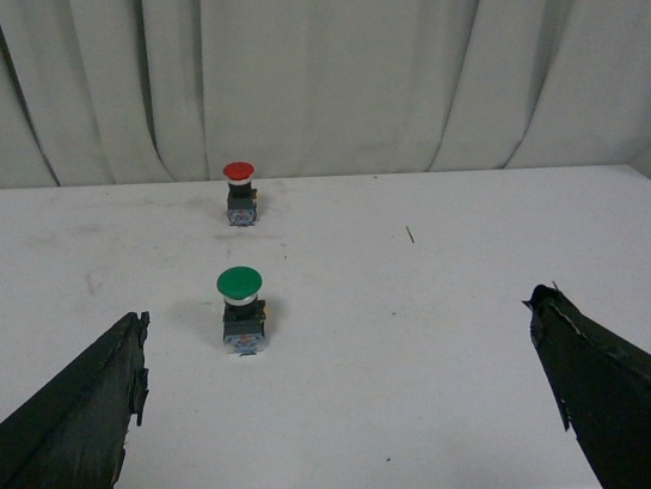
Where is the green button left-right relative to the gripper fingers, and how far in centimetres?
Answer: Left: 4.5 cm
Compute the depth of the green button in camera coordinates. Give it in centimetres.
Answer: 40.1 cm
